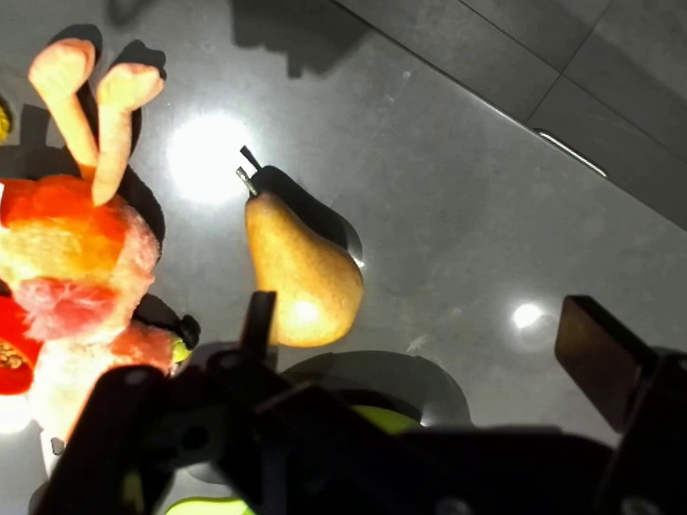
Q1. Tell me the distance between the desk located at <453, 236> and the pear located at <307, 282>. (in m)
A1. 0.122 m.

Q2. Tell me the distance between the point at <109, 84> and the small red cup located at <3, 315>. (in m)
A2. 0.159 m.

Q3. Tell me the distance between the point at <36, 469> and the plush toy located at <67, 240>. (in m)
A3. 0.235 m.

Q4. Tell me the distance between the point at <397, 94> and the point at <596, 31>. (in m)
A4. 1.186 m.

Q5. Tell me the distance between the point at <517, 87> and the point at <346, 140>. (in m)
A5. 1.110 m.

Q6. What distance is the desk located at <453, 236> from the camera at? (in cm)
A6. 36.7 cm.

